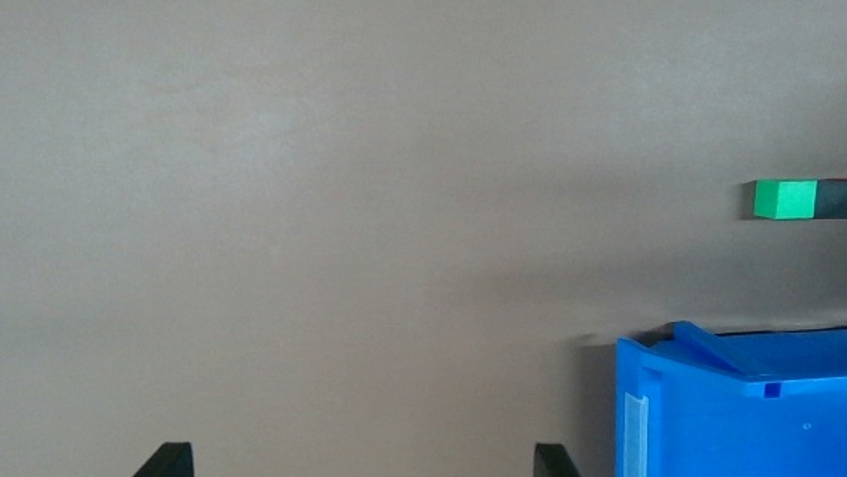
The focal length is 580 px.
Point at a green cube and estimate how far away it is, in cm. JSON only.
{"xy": [779, 197], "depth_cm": 52.7}
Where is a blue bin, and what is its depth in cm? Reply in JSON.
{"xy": [746, 434], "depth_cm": 59.6}
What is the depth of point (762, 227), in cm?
56.2
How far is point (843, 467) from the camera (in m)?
0.601
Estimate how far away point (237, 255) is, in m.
0.576
